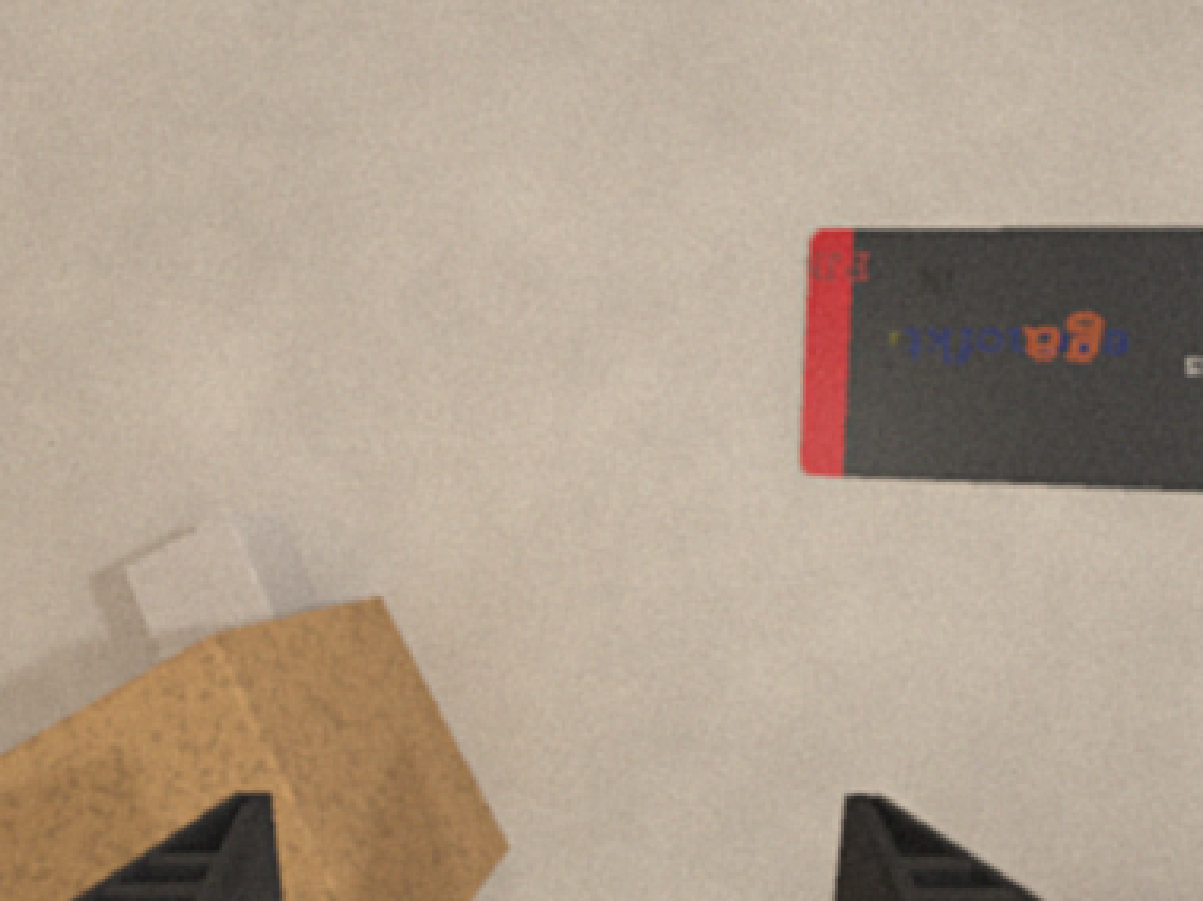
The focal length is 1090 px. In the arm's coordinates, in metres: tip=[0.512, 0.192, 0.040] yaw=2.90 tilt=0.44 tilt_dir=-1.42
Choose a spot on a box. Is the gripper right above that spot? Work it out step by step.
Box: at (153, 766)
Going straight down, the gripper lands at: (649, 686)
Gap right in the picture: about -0.073 m
Gap up in the picture: about -0.002 m
Picture right, in the arm's axes = (cos(yaw), sin(yaw)) = (cos(2.90), sin(2.90)) = (-0.971, 0.239)
Picture up, in the arm's axes = (-sin(yaw), cos(yaw)) = (-0.239, -0.971)
Move = gap right * picture right + gap up * picture up = -0.073 * (-0.971, 0.239) + (-0.002) * (-0.239, -0.971) = (0.071, -0.016) m
Target = tip + move = (0.512, 0.192) + (0.071, -0.016) = (0.583, 0.176) m
Distance to move = sqrt(0.071^2 + (-0.016)^2) = 0.073 m
Lined up (within 0.02 m)? 0.073 >= 0.02, so no
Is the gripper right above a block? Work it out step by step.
Block: at (220, 578)
Going straight down, the gripper lands at: (649, 686)
Gap right in the picture: about -0.089 m
Gap up in the picture: about 0.024 m
Picture right, in the arm's axes = (cos(yaw), sin(yaw)) = (cos(2.90), sin(2.90)) = (-0.971, 0.239)
Picture up, in the arm's axes = (-sin(yaw), cos(yaw)) = (-0.239, -0.971)
Move = gap right * picture right + gap up * picture up = -0.089 * (-0.971, 0.239) + 0.024 * (-0.239, -0.971) = (0.081, -0.045) m
Target = tip + move = (0.512, 0.192) + (0.081, -0.045) = (0.593, 0.147) m
Distance to move = sqrt(0.081^2 + (-0.045)^2) = 0.093 m
Lined up (within 0.02 m)? 0.093 >= 0.02, so no
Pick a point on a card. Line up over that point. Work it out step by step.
Card: at (1026, 356)
Going straight down, the gripper lands at: (649, 686)
Gap right in the picture: about 0.078 m
Gap up in the picture: about 0.071 m
Picture right, in the arm's axes = (cos(yaw), sin(yaw)) = (cos(2.90), sin(2.90)) = (-0.971, 0.239)
Picture up, in the arm's axes = (-sin(yaw), cos(yaw)) = (-0.239, -0.971)
Move = gap right * picture right + gap up * picture up = 0.078 * (-0.971, 0.239) + 0.071 * (-0.239, -0.971) = (-0.093, -0.050) m
Target = tip + move = (0.512, 0.192) + (-0.093, -0.050) = (0.419, 0.142) m
Distance to move = sqrt((-0.093)^2 + (-0.050)^2) = 0.106 m
Lined up already (within 0.02 m)? 0.106 >= 0.02, so no
